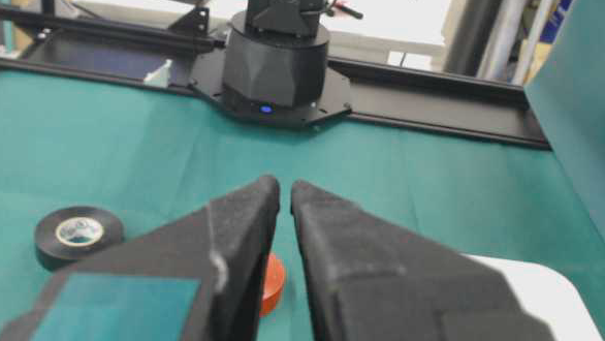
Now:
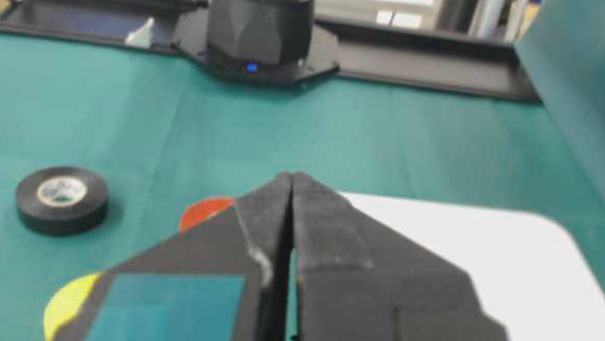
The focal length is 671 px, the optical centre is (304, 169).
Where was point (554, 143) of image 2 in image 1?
[562, 189]
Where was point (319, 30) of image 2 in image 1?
[332, 72]
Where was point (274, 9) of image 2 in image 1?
[289, 53]
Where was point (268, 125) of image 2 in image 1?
[281, 167]
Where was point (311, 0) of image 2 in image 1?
[325, 44]
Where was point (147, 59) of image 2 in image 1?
[164, 99]
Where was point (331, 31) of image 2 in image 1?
[344, 74]
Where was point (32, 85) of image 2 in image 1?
[52, 123]
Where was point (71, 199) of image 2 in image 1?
[88, 240]
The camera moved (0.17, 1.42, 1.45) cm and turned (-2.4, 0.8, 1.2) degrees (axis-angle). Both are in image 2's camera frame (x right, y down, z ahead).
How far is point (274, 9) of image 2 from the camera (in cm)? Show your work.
Same point in image 1: (289, 53)
Lens distortion: small
Corrected for the turn = (289, 53) rotated by (2.4, -0.8, -1.2) degrees = (277, 24)
Parallax in y = 24 - 9 = 15 px
Pixels from centre = 24 - 169 = -145 px
Depth = (focal length × move down - pixels from centre × move ahead) / parallax = (671 × 1.42 - (-145) × 1.45) / 15 = (952.82 - (-210.25)) / 15 = 1163.07 / 15 = 77.5 cm
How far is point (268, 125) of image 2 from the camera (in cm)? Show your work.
Same point in image 1: (281, 167)
Lens distortion: small
Corrected for the turn = (281, 167) rotated by (2.4, -0.8, -1.2) degrees = (271, 139)
Parallax in y = 139 - 125 = 14 px
Pixels from centre = 139 - 169 = -30 px
Depth = (focal length × move down - pixels from centre × move ahead) / parallax = (671 × 1.42 - (-30) × 1.45) / 14 = (952.82 - (-43.5)) / 14 = 996.32 / 14 = 71.2 cm
